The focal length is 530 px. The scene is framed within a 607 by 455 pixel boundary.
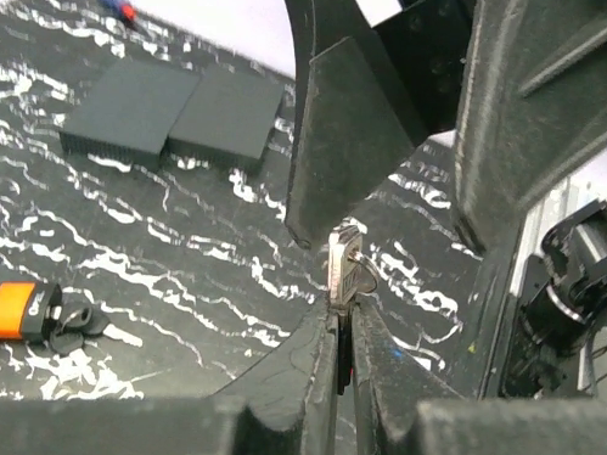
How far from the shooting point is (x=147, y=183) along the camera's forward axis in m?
0.555

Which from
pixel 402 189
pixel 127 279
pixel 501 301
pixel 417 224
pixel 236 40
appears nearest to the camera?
pixel 127 279

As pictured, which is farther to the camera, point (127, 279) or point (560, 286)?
point (127, 279)

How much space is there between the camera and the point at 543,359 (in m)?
0.474

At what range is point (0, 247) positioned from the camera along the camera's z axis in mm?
471

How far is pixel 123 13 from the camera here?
76.5 cm

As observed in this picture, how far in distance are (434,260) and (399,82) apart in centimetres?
37.3

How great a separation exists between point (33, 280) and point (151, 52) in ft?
1.271

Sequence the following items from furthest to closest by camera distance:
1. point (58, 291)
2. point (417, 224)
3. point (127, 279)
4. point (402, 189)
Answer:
1. point (402, 189)
2. point (417, 224)
3. point (127, 279)
4. point (58, 291)

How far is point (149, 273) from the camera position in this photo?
47.7 cm

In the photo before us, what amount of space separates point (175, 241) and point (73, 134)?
0.519 feet

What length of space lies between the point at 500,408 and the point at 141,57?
2.465ft

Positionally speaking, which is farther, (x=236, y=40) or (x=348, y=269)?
(x=236, y=40)

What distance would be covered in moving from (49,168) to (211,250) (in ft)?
0.608

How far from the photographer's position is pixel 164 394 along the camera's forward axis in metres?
0.403

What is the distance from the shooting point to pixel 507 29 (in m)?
0.113

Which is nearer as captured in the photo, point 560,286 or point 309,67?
point 309,67

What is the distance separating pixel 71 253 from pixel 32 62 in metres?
0.309

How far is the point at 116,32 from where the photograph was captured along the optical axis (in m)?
0.744

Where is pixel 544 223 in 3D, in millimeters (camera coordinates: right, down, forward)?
(298, -5, 625)

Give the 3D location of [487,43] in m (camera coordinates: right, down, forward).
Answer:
(0.041, -0.041, 0.115)

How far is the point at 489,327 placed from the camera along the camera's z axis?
1.649 feet

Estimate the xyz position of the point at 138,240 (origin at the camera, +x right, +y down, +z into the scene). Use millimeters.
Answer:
(-151, 12, 502)
